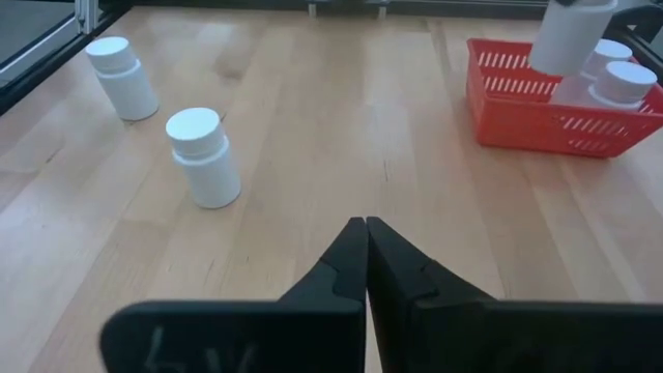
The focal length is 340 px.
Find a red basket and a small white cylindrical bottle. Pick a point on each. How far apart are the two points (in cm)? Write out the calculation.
Red basket: pixel (519, 122), depth ≈ 28.6 cm
Small white cylindrical bottle: pixel (194, 128), depth ≈ 22.8 cm
Gap in the image plane ≈ 25.5 cm
Depth gap = 28.6 − 22.8 = 5.8 cm
Straight-line distance = √(gap in the image plane² + depth gap²) = √(25.5² + 5.8²) = 26.2 cm
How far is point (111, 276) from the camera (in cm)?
23.0
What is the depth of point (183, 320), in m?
0.035
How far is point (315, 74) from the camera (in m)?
0.413
